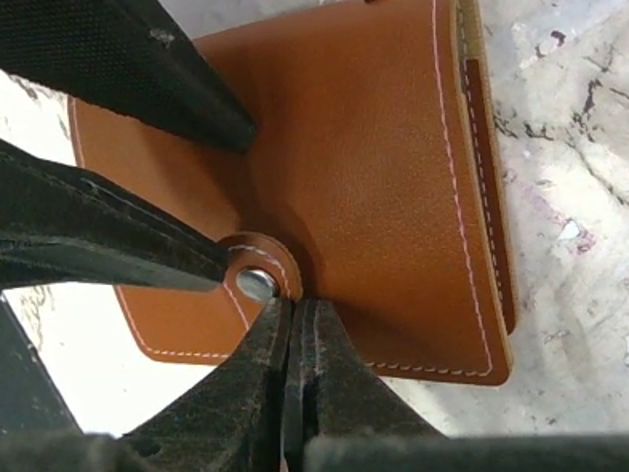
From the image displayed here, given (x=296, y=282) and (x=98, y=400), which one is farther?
(x=98, y=400)

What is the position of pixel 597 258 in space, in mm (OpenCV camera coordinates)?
(54, 4, 132)

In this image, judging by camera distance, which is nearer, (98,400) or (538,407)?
(538,407)

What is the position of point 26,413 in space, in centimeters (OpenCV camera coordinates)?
(-11.1, 6.9, 27.1)

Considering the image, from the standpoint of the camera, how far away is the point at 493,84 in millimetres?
132

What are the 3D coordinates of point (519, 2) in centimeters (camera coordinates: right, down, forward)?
(3.7, -4.3, 12.4)

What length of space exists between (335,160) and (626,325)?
0.07 m

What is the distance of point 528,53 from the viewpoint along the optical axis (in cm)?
12.6

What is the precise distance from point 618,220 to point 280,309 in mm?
65

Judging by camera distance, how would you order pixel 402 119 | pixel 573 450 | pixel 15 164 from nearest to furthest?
pixel 573 450
pixel 15 164
pixel 402 119

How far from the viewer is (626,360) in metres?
0.14

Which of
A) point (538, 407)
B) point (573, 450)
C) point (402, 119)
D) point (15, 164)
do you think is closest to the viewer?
point (573, 450)

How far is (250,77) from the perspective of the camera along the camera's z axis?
14.4cm

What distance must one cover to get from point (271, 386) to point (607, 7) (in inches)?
3.33

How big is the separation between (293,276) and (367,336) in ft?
0.07

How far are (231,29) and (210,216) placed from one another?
41mm

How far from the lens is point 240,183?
15.1cm

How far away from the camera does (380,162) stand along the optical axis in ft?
0.43

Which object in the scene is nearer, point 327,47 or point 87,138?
point 327,47

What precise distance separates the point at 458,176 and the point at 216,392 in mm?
59

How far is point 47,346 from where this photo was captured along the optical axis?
247 mm

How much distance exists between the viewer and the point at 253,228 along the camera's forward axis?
153 mm

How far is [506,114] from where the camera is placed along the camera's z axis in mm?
132
